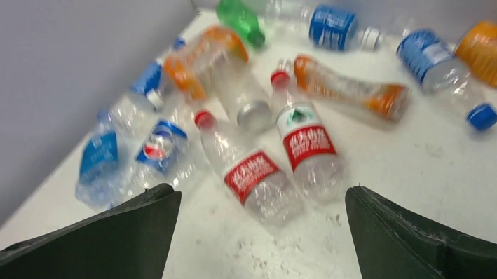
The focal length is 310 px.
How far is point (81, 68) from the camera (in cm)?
60.1
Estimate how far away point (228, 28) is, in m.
0.564
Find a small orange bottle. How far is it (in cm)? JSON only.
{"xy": [380, 97], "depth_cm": 40.3}
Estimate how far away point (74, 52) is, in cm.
58.0
